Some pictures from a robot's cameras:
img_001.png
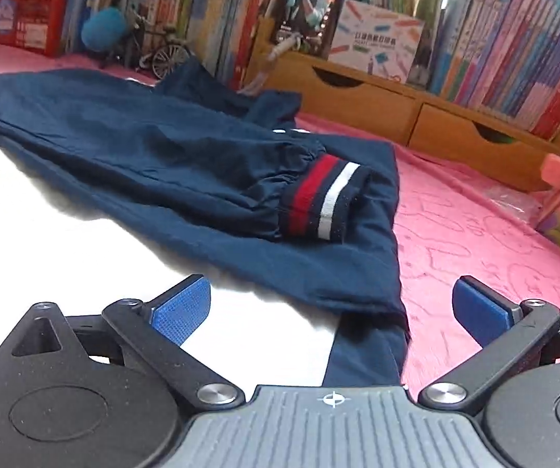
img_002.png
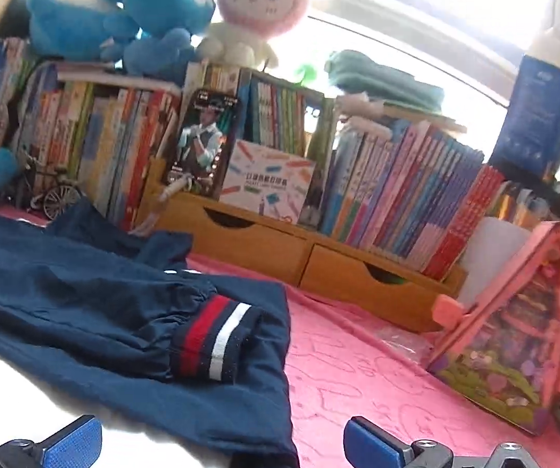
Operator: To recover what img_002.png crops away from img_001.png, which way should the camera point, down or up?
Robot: Down
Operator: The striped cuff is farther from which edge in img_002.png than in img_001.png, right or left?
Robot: Right
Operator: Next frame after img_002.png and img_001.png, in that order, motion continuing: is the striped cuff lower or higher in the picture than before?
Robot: Higher
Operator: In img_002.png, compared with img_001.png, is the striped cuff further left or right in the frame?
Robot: Left
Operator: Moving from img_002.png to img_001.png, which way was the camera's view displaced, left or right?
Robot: Left
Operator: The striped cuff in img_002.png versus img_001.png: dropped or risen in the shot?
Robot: Dropped
